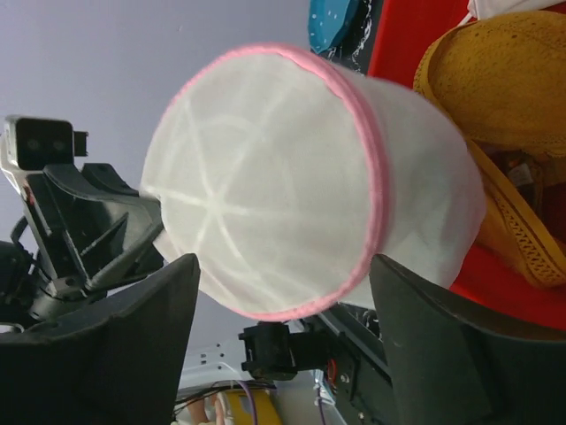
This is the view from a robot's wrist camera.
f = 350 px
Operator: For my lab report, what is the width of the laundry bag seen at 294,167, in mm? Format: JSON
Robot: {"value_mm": 133}
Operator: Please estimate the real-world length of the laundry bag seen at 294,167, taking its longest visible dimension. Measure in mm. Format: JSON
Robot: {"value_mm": 193}
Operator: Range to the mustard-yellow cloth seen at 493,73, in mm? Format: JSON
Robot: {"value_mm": 219}
